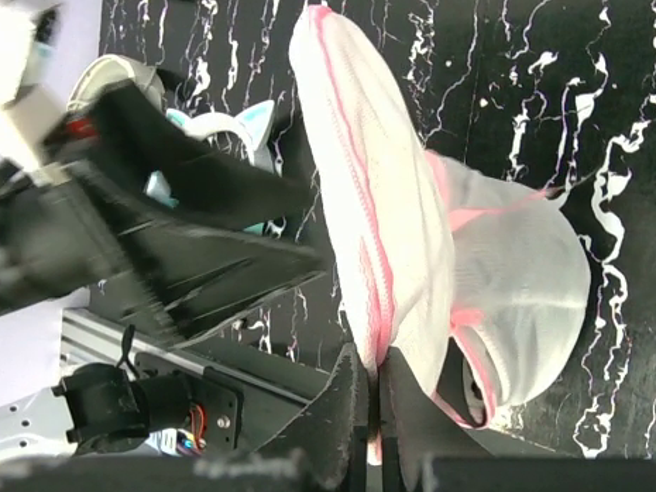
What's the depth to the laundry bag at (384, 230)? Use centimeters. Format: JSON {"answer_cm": 13.6}
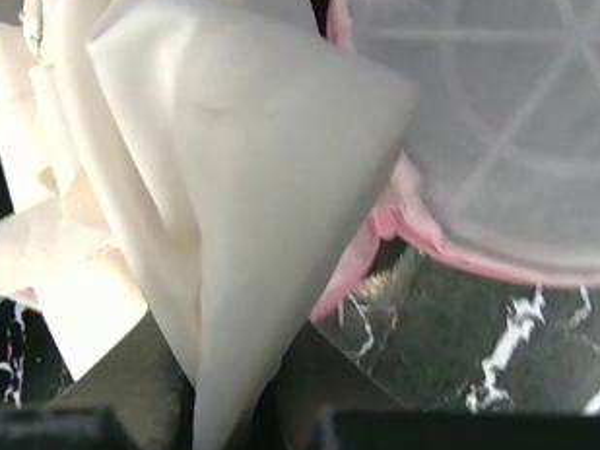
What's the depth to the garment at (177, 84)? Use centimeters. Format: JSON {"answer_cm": 9.1}
